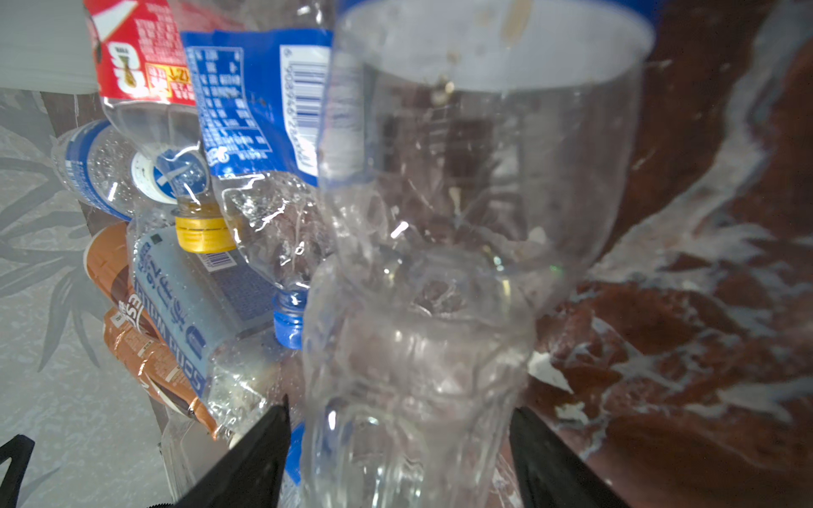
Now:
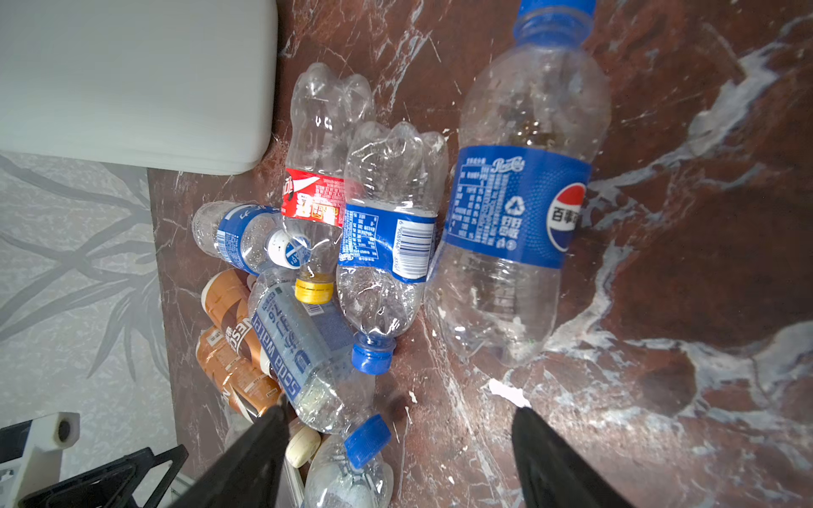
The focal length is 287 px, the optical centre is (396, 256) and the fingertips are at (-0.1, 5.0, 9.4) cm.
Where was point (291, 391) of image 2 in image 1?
[196, 385]
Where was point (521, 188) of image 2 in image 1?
out of view
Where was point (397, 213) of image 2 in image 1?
[278, 31]
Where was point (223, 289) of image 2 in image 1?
[109, 250]
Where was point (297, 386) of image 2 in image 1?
[201, 378]
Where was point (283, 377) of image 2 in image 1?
[182, 366]
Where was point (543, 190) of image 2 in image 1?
out of view
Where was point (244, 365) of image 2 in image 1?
[163, 347]
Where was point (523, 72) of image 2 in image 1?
out of view
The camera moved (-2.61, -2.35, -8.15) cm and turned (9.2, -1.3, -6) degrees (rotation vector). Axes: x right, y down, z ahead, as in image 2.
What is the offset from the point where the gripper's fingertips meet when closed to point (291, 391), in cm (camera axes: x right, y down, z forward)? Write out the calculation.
In image 1: (196, 385)
Lens distortion: small
Corrected for the turn = (196, 385) rotated by (-9.2, 1.3, 6) degrees = (174, 419)
Parallax in x = 174 - 291 = -117 px
Pixels from centre = 174 - 396 = -222 px
Depth = (focal length * move right - pixels from centre * move ahead) / parallax = (287 * (-2.61) - (-222) * (-8.15)) / (-117) = (-749.07 - 1809.3) / (-117) = -2558.37 / (-117) = 21.9 cm
Right of the camera ~ -8.0 cm
Down from the camera ~ 9.7 cm
Offset = (right, down, depth) - fingertips = (-8.0, 9.7, 21.9) - (-0.1, 5.0, 9.4) = (-7.9, 4.7, 12.5) cm
Between the fingers? no
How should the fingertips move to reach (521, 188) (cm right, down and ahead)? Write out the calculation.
In image 1: out of view, so can't triangulate
Depth by eye ~ 11.3 cm
Right of the camera ~ 4.9 cm
Down from the camera ~ -2.5 cm
Offset = (right, down, depth) - fingertips = (4.9, -2.5, 11.3) - (-0.1, 5.0, 9.4) = (5.0, -7.5, 1.9) cm
Between the fingers? no
